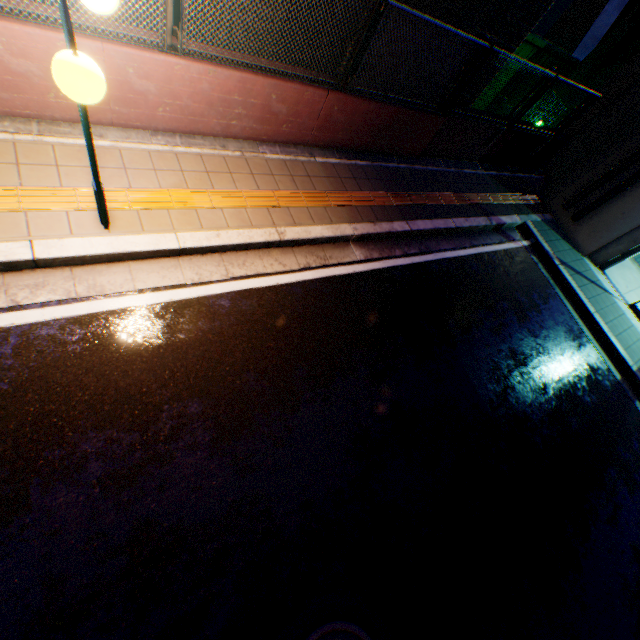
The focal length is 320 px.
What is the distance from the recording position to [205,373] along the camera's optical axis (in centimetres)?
357

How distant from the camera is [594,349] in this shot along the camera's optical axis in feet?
23.9

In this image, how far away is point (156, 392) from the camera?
3285 millimetres

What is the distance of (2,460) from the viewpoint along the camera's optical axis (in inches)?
103

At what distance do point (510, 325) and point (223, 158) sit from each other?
19.8 ft

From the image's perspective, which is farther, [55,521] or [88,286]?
[88,286]

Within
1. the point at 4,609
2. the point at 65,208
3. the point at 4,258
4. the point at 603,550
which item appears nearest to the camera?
the point at 4,609

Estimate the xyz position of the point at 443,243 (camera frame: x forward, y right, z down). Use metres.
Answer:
(6.68, 2.58, -1.60)

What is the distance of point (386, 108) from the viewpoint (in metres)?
5.75

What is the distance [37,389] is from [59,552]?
136cm

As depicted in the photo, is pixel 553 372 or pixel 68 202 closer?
pixel 68 202

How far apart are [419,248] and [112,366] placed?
538cm

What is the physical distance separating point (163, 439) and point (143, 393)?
0.51m

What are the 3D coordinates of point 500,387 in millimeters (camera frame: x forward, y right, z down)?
(5441, 3069, 1148)

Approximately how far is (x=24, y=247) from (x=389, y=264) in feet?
16.0

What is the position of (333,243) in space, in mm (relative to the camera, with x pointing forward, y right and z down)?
(5297, 223, -1266)

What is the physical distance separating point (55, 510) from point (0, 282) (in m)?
2.22

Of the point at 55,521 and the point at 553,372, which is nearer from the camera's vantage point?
the point at 55,521

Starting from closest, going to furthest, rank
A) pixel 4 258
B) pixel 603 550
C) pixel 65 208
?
pixel 4 258 → pixel 65 208 → pixel 603 550

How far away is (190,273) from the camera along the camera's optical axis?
402cm

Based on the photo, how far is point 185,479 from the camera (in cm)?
306

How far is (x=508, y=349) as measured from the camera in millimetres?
5996

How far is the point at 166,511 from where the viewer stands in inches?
114
